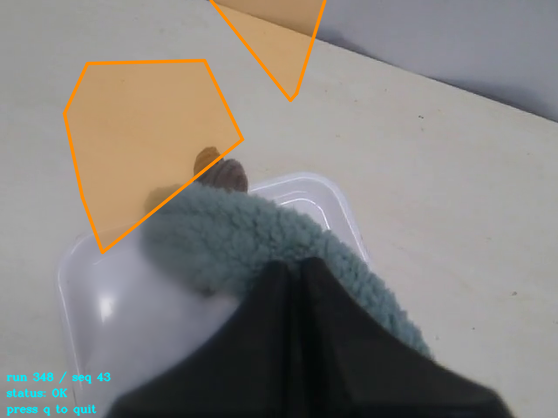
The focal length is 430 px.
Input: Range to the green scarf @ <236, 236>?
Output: 12.9 cm
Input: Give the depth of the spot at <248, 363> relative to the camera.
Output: 6.7 cm
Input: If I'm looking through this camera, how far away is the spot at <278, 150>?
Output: 32.8 cm
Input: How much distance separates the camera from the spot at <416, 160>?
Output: 34.2 cm
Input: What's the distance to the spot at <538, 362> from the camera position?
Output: 29.7 cm
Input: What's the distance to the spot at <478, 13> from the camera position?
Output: 31.4 cm
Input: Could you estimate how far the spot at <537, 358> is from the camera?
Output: 29.7 cm
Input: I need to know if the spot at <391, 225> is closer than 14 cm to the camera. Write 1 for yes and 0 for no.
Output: 0
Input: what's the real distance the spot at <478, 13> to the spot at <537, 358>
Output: 24.6 cm
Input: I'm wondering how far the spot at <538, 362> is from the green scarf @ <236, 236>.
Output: 27.4 cm
